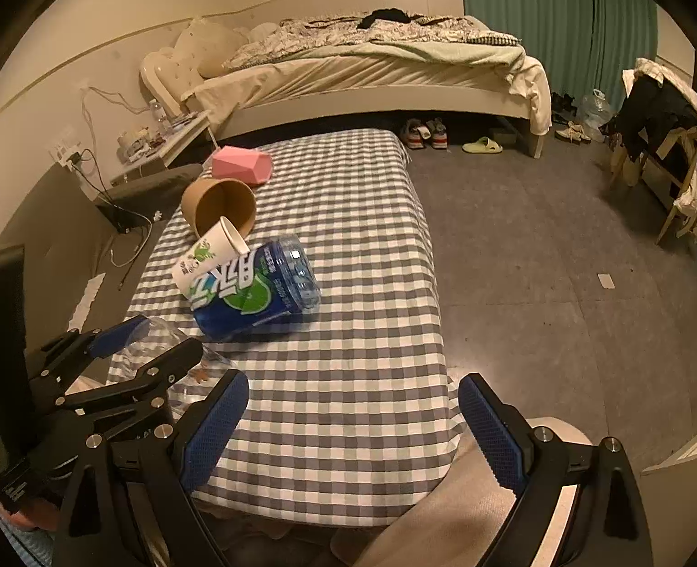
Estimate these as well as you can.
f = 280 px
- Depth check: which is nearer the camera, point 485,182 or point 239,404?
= point 239,404
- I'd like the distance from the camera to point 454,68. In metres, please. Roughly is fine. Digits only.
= 0.96
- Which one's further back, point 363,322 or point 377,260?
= point 377,260
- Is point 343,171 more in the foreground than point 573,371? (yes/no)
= yes
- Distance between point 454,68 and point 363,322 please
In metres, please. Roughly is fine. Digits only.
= 1.36
